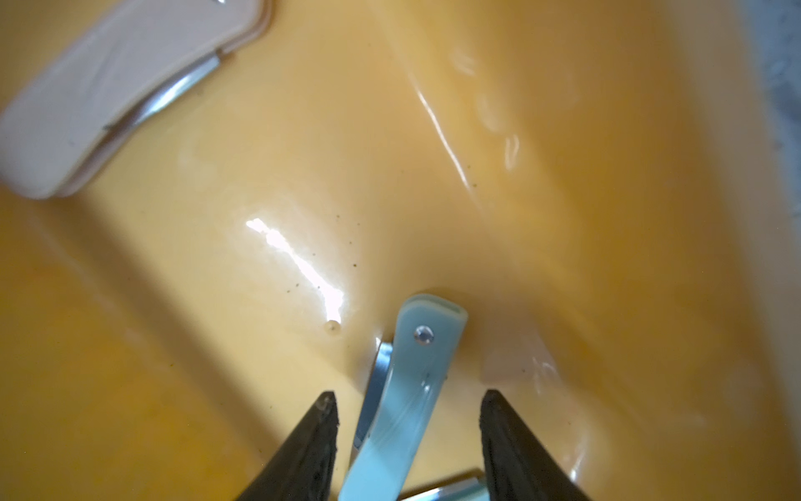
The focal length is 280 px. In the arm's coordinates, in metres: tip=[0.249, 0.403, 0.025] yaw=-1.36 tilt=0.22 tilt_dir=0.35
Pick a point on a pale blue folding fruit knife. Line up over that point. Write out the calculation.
Pale blue folding fruit knife: pixel (416, 368)
Where the gripper would land: (404, 396)
Gap right in the image ≈ 0.004 m
Gap up in the image ≈ 0.011 m
Image right, in the arm's axes = (cos(yaw), sin(yaw)) = (cos(-1.36), sin(-1.36)) = (0.209, -0.978)
Image up, in the arm's axes = (-sin(yaw), cos(yaw)) = (0.978, 0.209)
Move = gap right × image right + gap up × image up = 0.004 × (0.209, -0.978) + 0.011 × (0.978, 0.209) = (0.012, -0.002) m
Goal = tip + move = (0.249, 0.403) + (0.012, -0.002) = (0.261, 0.401) m
Length of the move = √(0.012² + (-0.002)²) = 0.012 m
Lined up before the move (within 0.02 m)? 0.012 < 0.02, so yes
